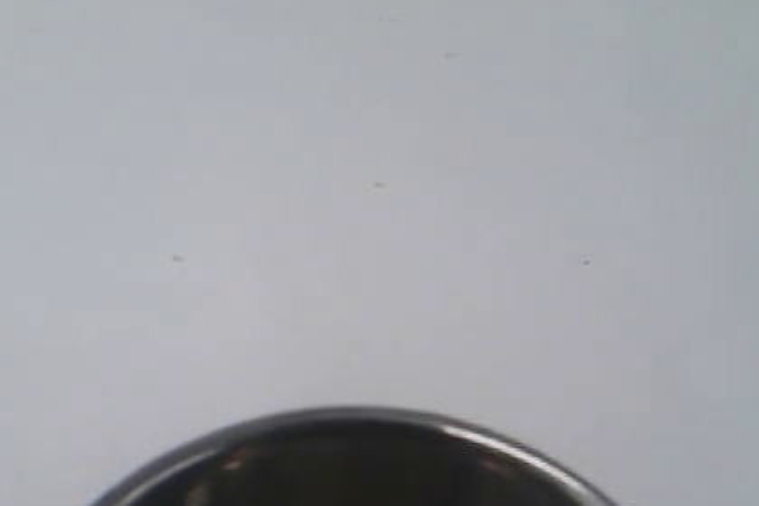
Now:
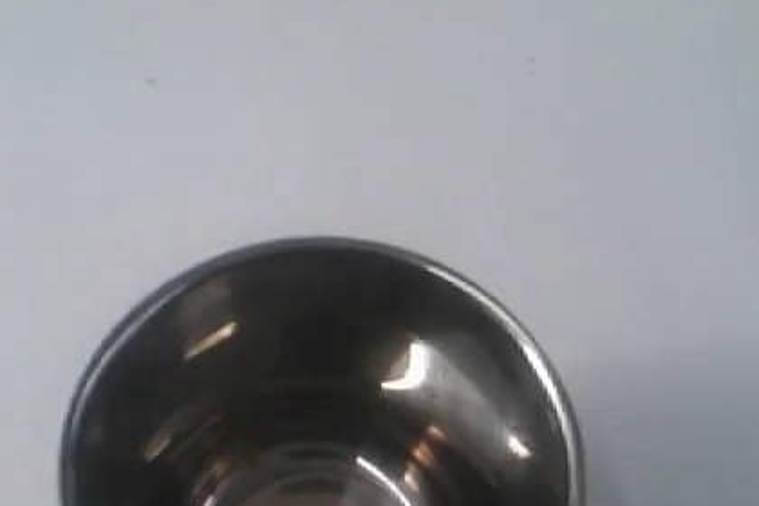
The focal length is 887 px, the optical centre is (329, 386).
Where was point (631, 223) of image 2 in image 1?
[710, 457]
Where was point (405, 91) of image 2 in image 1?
[452, 299]
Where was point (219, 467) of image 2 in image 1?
out of view
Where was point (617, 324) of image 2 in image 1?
out of view
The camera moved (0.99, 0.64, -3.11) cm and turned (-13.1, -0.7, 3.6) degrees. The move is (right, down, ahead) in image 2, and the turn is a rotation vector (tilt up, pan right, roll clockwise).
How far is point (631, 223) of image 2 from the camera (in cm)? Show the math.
Same point in image 1: (710, 457)
Lens distortion: small
With the camera's turn undone = (710, 457) rotated by (13.1, 0.7, -3.6) degrees = (725, 228)
Disparity in x = 725 - 631 = 94 px
Pixels from centre = 725 - 329 = 396 px
Depth = (focal length · move right - pixels from centre · move ahead) / disparity = (887 · 0.99 - 396 · (-3.11)) / 94 = (878.13 - (-1231.56)) / 94 = 2109.69 / 94 = 22.4 cm
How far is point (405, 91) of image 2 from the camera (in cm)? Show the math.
Same point in image 1: (452, 299)
Lens distortion: small
With the camera's turn undone = (452, 299) rotated by (13.1, 0.7, -3.6) degrees = (457, 77)
Disparity in x = 457 - 405 = 52 px
Pixels from centre = 457 - 329 = 128 px
Depth = (focal length · move right - pixels from centre · move ahead) / disparity = (887 · 0.99 - 128 · (-3.11)) / 52 = (878.13 - (-398.08)) / 52 = 1276.21 / 52 = 24.5 cm
